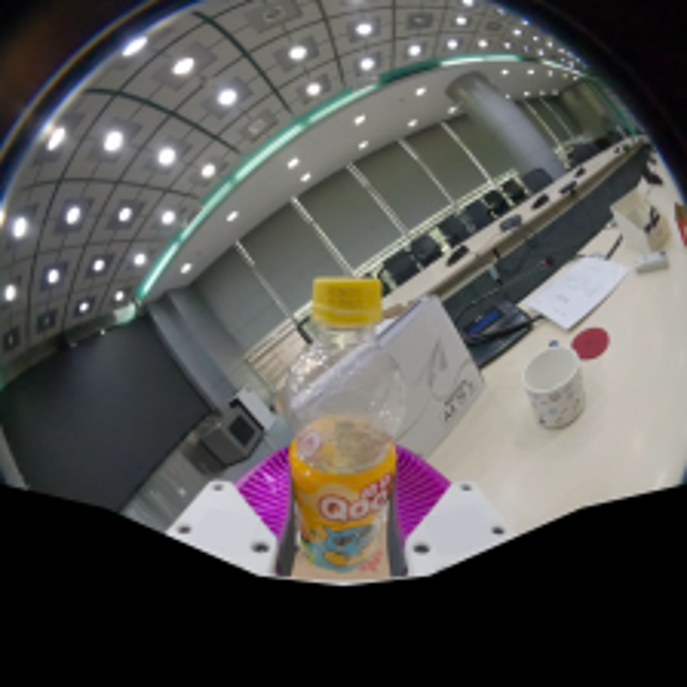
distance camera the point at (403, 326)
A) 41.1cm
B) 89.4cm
A
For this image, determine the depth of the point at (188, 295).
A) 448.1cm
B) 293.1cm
A
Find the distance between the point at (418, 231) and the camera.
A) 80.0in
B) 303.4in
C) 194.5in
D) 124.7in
C
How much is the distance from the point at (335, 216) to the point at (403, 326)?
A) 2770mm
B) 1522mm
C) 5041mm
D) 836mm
C
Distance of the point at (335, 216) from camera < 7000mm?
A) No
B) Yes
B
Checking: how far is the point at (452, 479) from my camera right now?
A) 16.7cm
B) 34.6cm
B
